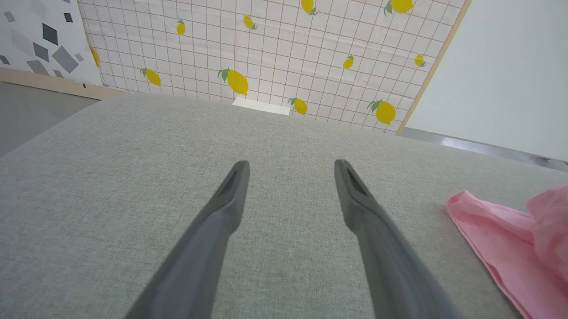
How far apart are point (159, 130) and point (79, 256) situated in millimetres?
159

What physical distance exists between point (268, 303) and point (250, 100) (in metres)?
0.803

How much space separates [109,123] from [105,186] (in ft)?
0.402

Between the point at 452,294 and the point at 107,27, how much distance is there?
1101 millimetres

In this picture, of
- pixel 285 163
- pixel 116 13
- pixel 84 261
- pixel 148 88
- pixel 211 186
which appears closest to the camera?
pixel 84 261

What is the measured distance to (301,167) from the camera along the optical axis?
9.53 inches

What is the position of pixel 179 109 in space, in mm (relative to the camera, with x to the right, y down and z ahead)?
(-153, -62, 319)

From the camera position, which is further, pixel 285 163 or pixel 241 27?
pixel 241 27

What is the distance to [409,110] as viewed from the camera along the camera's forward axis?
0.831 metres

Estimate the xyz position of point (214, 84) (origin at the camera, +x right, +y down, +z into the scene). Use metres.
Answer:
(-0.267, -0.261, 0.843)

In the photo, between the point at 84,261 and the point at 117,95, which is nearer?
the point at 84,261

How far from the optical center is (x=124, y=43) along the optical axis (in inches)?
30.54

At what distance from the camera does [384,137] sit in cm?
35.3

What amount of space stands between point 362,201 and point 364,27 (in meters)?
0.771

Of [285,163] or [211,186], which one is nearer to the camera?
[211,186]

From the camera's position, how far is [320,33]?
70.6 centimetres

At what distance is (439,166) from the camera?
0.983ft

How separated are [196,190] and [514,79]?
1.329 m

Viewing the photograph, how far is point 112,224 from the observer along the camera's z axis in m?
0.159

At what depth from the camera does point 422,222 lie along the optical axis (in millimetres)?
205

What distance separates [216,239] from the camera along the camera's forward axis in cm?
7.1

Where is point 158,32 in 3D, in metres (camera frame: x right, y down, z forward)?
(-0.434, -0.416, 0.743)

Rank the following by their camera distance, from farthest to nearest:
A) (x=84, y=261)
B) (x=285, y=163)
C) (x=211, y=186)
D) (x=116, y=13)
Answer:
(x=116, y=13) > (x=285, y=163) > (x=211, y=186) > (x=84, y=261)
